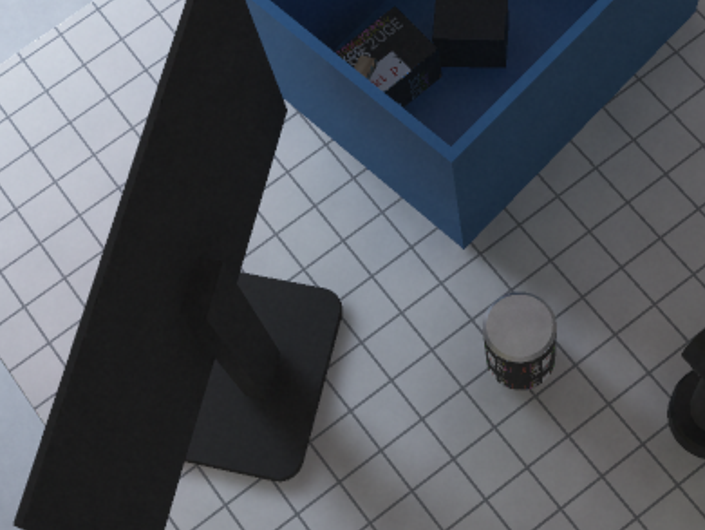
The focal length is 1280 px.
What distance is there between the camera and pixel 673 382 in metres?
1.333

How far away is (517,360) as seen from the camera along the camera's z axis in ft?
4.113

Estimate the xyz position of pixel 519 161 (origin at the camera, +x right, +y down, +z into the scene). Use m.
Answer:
(0.179, -0.110, 1.366)

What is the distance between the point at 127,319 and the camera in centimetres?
102.2

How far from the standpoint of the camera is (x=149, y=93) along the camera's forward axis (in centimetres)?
154.7

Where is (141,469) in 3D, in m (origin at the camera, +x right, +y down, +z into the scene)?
(-0.183, 0.178, 1.115)

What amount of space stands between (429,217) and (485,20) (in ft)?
0.761

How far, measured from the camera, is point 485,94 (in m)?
1.483

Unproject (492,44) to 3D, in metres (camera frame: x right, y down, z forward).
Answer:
(0.158, -0.248, 1.445)

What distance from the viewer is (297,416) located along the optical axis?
1.365m

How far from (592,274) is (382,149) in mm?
267

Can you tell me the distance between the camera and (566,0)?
1.514 metres

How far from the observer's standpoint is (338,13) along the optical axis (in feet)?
4.869

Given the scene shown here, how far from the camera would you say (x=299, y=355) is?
1390mm
